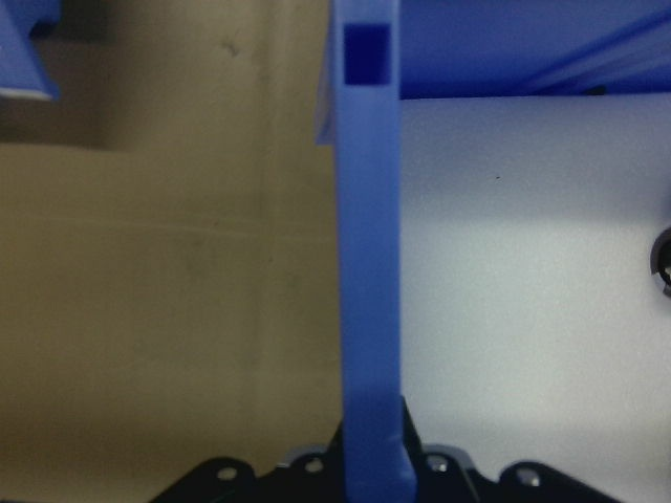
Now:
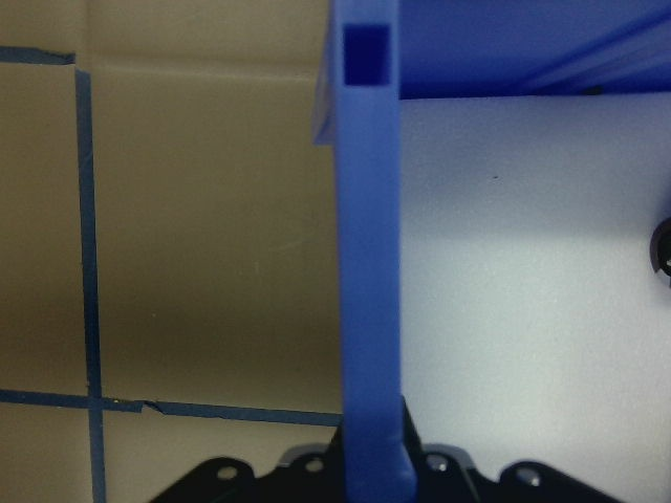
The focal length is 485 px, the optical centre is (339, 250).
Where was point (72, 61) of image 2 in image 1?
out of view
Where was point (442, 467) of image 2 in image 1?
on the gripper
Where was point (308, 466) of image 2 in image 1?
on the gripper
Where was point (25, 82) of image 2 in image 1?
out of view
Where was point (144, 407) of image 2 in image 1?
out of view
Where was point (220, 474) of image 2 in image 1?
on the gripper
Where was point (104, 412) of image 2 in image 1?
out of view
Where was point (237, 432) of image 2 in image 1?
out of view
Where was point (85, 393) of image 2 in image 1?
out of view
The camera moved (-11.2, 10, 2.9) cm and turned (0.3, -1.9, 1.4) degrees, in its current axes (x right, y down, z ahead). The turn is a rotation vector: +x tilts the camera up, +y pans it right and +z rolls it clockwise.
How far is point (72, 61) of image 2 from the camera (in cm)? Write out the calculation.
Same point in image 1: out of view, so can't triangulate
Estimated depth ≈ 31.5 cm
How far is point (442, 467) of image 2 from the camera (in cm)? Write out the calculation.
Same point in image 1: it moves with the camera, so can't triangulate
Estimated depth ≈ 11.1 cm
